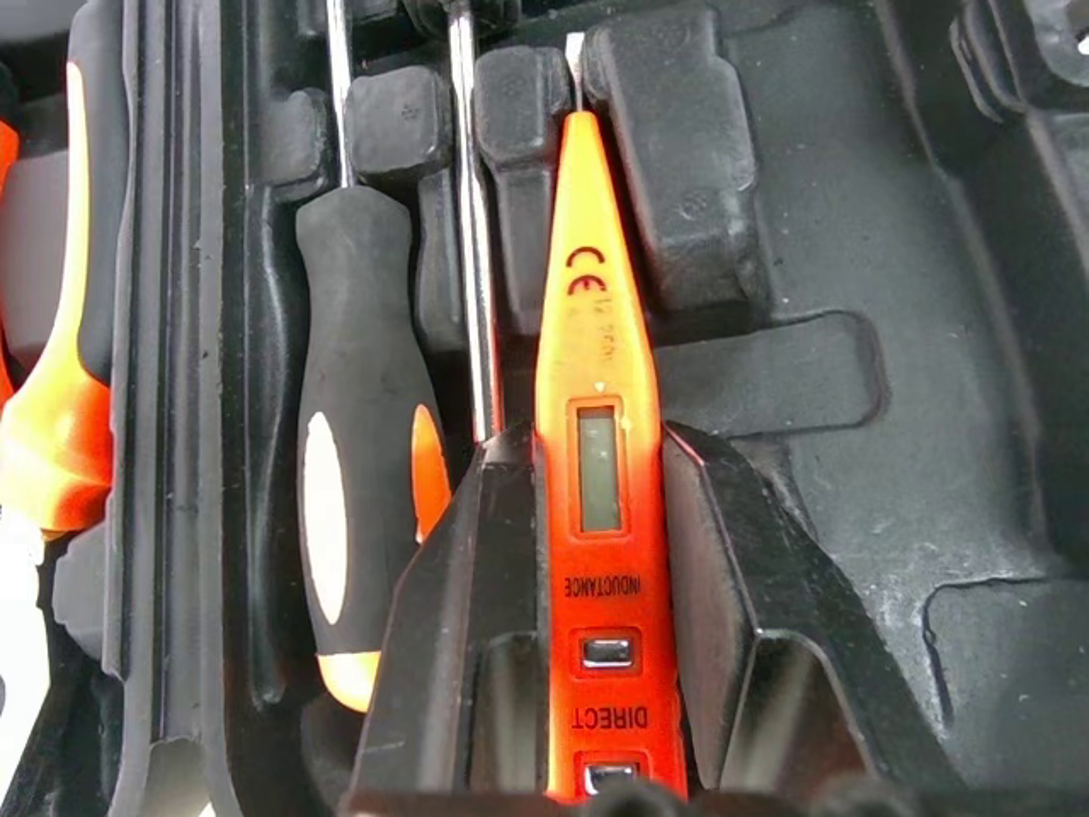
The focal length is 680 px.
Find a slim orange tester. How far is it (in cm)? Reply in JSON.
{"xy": [589, 426], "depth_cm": 9.1}
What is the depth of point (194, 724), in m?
0.091
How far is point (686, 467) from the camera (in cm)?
8.2
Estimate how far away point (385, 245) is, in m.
0.105
